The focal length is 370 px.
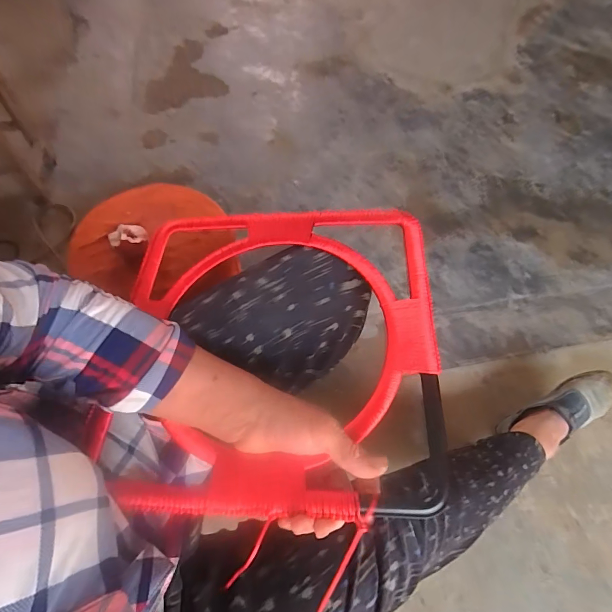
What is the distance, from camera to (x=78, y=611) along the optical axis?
0.21 meters

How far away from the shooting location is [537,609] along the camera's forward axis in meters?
0.62

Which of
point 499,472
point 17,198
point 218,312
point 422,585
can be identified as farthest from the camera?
point 17,198

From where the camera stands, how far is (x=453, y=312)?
93.1cm

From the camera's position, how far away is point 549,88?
55.02 inches

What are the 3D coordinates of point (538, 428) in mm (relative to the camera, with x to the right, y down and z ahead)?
(419, 222, 662)

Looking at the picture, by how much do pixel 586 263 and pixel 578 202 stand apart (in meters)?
0.23

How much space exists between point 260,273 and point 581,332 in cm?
84.3

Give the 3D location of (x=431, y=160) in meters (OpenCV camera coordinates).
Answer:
(0.399, -0.464, 1.165)

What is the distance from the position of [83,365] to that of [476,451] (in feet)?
1.97

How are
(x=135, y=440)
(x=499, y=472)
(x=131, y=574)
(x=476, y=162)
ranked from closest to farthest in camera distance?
(x=131, y=574)
(x=135, y=440)
(x=499, y=472)
(x=476, y=162)

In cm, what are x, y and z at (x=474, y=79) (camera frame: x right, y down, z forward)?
(62.8, -84.7, 136.9)

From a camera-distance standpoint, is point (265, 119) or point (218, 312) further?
point (265, 119)

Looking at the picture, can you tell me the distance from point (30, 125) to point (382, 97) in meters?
1.07

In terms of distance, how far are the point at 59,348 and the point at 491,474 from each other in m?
0.60

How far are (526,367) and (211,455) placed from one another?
759 mm

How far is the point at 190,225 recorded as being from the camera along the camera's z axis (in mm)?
470

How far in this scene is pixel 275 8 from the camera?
165.6cm

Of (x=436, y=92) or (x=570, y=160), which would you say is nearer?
(x=570, y=160)

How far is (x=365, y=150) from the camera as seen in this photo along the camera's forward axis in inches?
46.37

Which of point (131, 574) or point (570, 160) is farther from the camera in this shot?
point (570, 160)

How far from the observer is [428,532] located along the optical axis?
456 mm

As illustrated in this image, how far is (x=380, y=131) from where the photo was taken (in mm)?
1264
